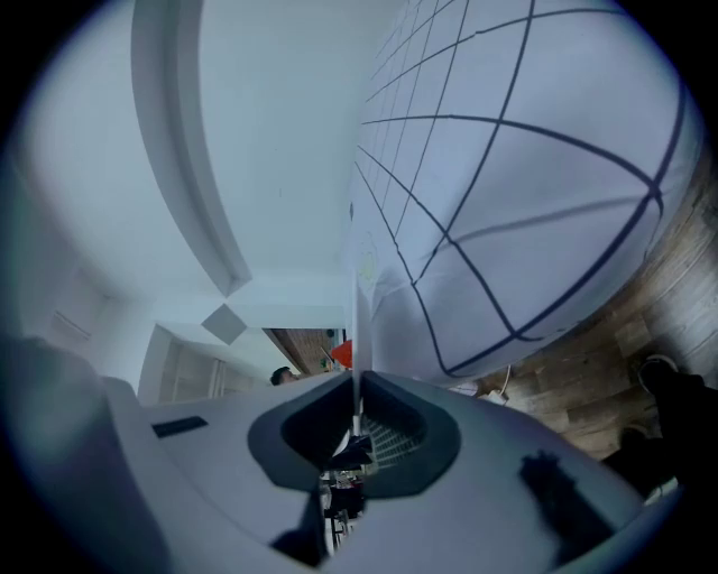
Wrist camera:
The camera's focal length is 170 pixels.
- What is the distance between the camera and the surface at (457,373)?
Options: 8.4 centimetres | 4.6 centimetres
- 8.4 centimetres
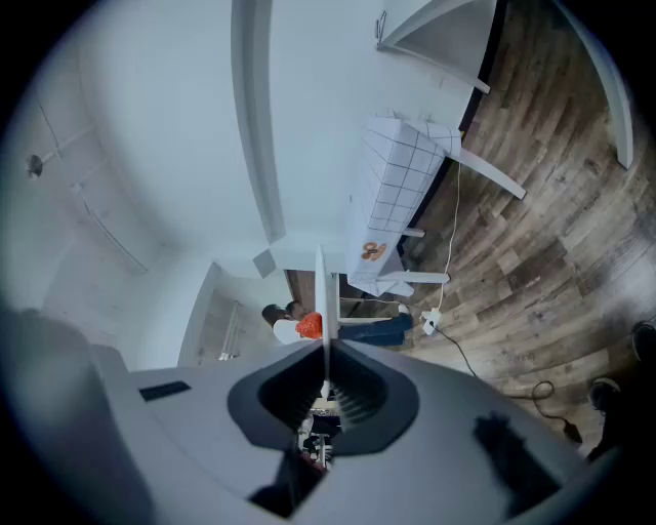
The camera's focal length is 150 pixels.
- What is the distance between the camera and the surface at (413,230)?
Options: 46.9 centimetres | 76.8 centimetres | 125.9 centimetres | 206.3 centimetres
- 125.9 centimetres
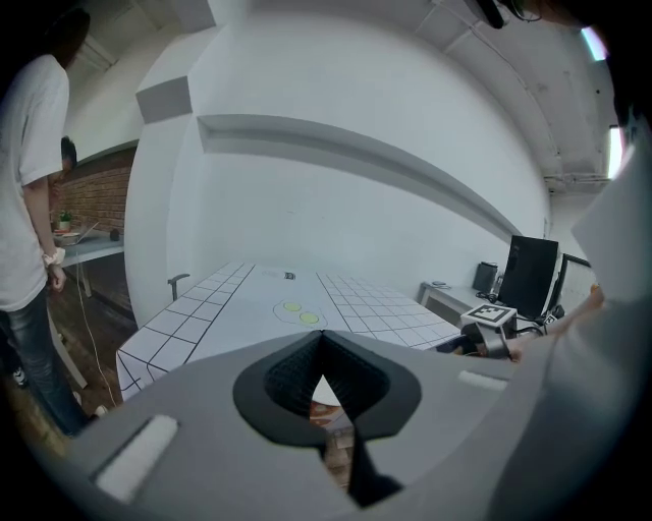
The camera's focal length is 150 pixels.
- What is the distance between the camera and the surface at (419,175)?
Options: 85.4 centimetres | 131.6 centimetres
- 85.4 centimetres
